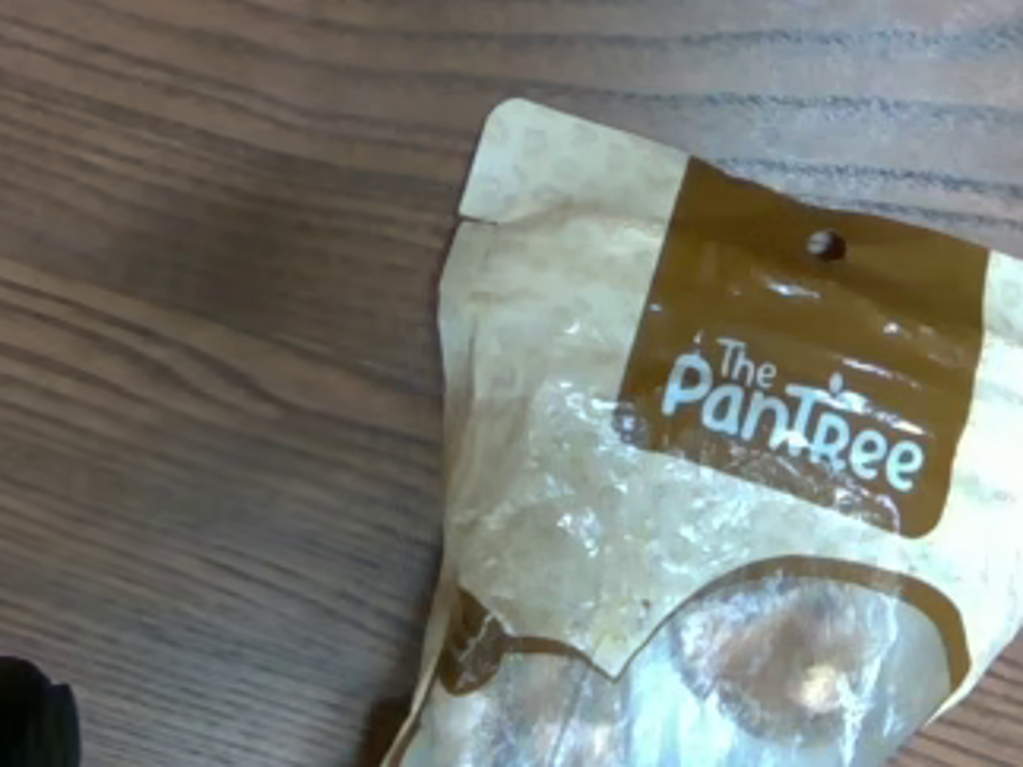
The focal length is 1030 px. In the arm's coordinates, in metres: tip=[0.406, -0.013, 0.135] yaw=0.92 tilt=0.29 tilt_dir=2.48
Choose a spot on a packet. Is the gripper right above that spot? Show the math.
Packet: at (796, 407)
Spot straight below the gripper: (547, 430)
Offset right in the picture ~ 0.050 m
Offset up in the picture ~ 0.005 m
Picture right, in the arm's axes = (cos(yaw), sin(yaw)) = (cos(0.92), sin(0.92)) = (0.606, 0.796)
Picture up, in the arm's axes = (-sin(yaw), cos(yaw)) = (-0.796, 0.606)
Move = offset right * picture right + offset up * picture up = 0.050 * (0.606, 0.796) + 0.005 * (-0.796, 0.606) = (0.026, 0.043) m
New position = tip + move = (0.406, -0.013) + (0.026, 0.043) = (0.432, 0.030) m
Distance to move = sqrt(0.026**2 + 0.043**2) = 0.050 m
Lined up (within 0.02 m)? 0.050 >= 0.02, so no
